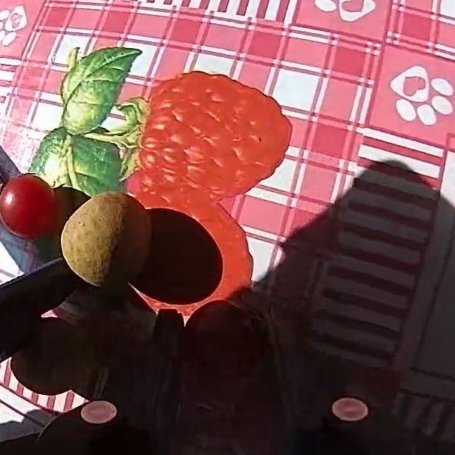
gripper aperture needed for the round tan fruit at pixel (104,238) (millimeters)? I'd estimate 24 millimetres.
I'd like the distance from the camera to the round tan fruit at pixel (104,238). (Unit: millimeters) I'd say 117 millimetres.
